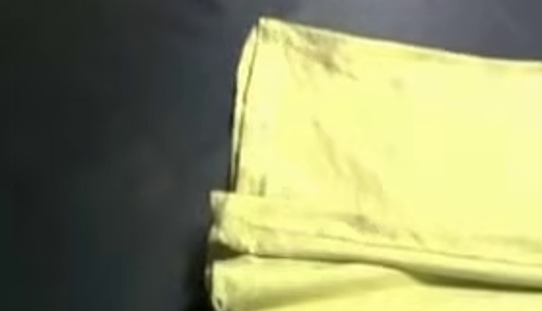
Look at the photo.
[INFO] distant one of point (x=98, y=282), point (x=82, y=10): Point (x=82, y=10).
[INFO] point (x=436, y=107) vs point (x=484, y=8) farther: Point (x=484, y=8).
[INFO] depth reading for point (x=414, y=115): 42 cm.
